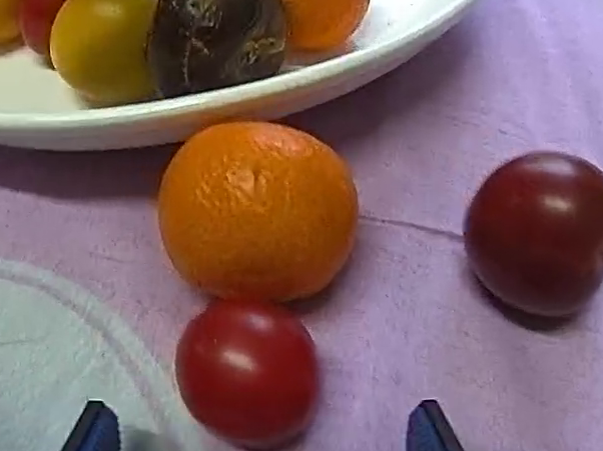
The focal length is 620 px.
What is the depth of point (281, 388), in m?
0.12
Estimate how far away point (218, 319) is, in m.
0.12
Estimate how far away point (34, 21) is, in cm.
18.3
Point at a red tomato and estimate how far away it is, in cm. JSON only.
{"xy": [247, 363], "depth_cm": 11.6}
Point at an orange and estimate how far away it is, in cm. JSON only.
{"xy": [258, 201], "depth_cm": 12.7}
